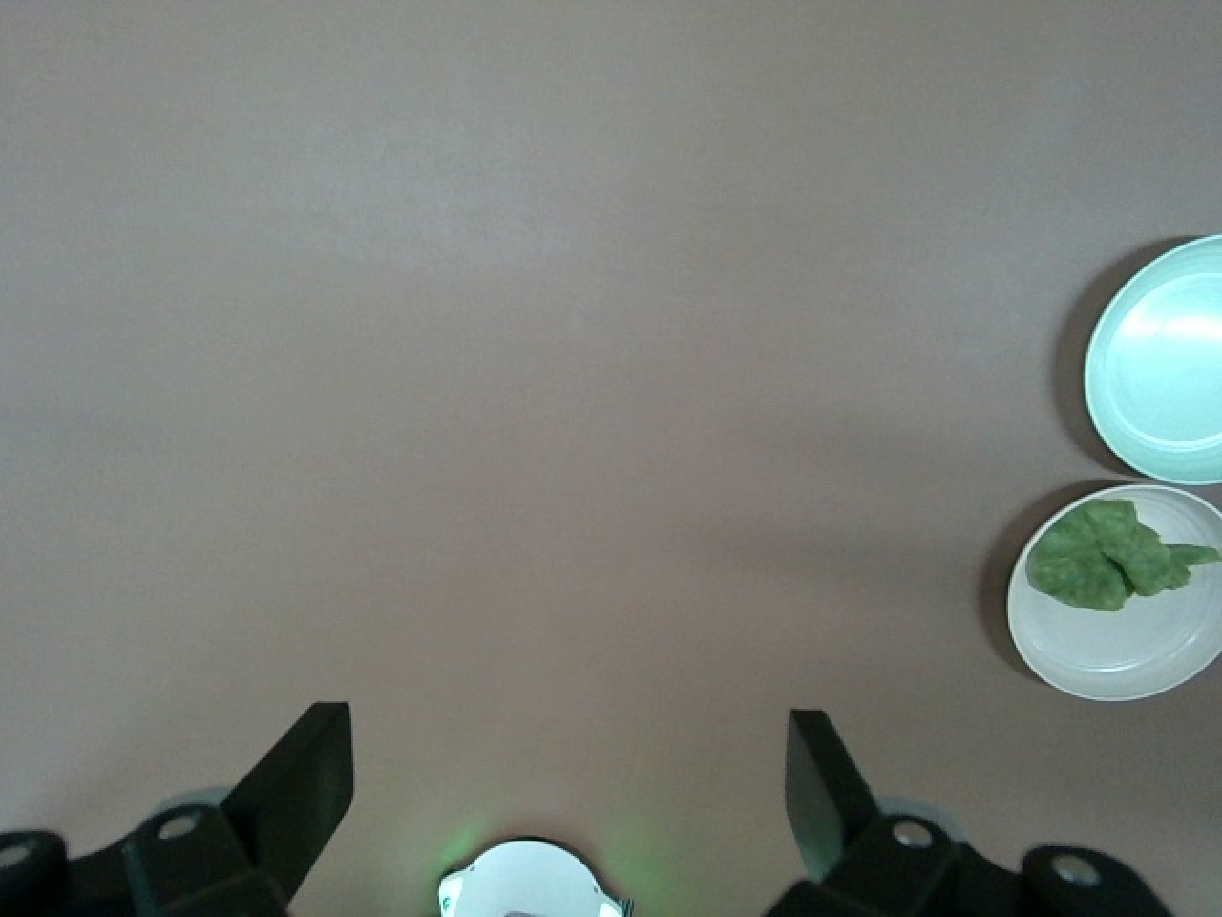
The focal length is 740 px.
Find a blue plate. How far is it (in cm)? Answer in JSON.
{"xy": [1156, 342], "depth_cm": 59.5}
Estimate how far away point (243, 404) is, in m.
0.656
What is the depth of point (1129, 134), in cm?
56.9
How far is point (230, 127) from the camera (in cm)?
60.5
